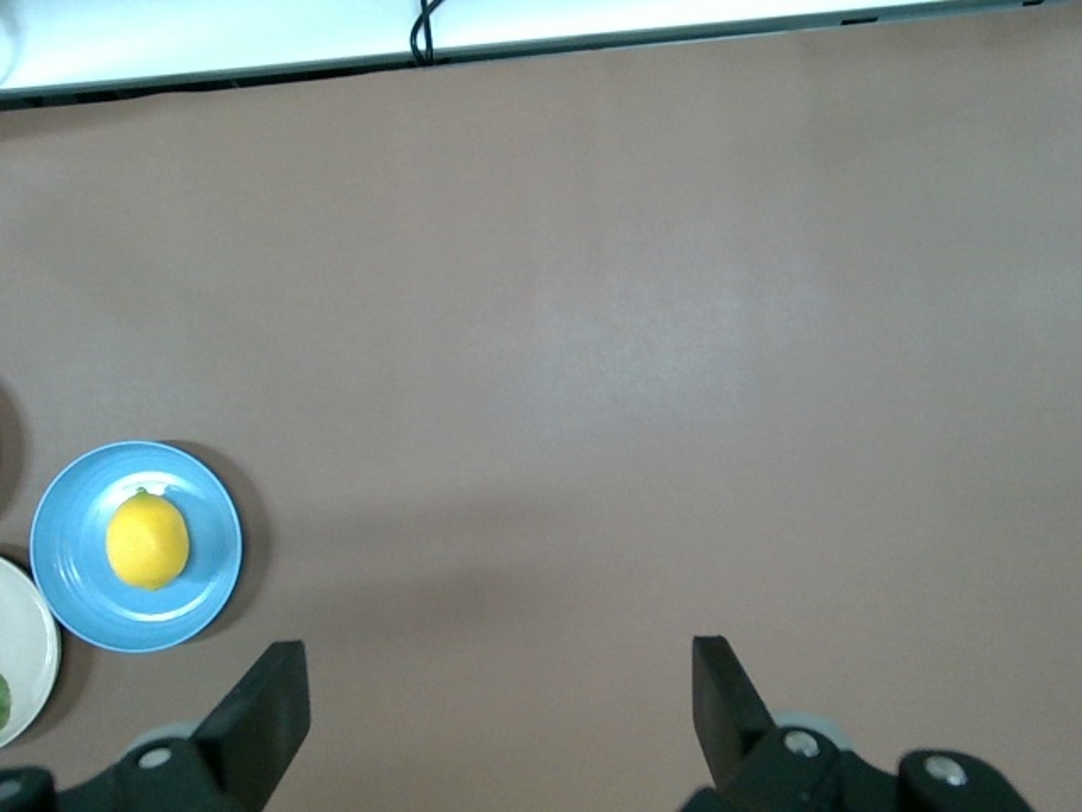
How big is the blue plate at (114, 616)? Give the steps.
Physical span ≈ 19.8 cm
Edges: (136, 442), (136, 652)
Apparent span = 652 - 442 = 210 px
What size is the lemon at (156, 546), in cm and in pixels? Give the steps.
Physical span ≈ 7.3 cm
Edges: (109, 522), (186, 561)
Apparent span = sqrt((186 - 109)^2 + (561 - 522)^2) = 86 px
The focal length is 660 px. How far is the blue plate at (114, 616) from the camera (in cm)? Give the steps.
Depth = focal length * physical span / apparent span = 660 * 19.8 / 210 = 62.2 cm
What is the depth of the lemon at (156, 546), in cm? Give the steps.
Depth = focal length * physical span / apparent span = 660 * 7.3 / 86 = 56.0 cm
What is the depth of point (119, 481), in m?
0.63
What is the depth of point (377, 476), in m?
0.63
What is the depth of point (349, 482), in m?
0.63
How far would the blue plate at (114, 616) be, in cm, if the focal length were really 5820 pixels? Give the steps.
Depth = focal length * physical span / apparent span = 5820 * 19.8 / 210 = 548.7 cm
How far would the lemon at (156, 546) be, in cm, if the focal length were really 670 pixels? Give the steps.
Depth = focal length * physical span / apparent span = 670 * 7.3 / 86 = 56.9 cm
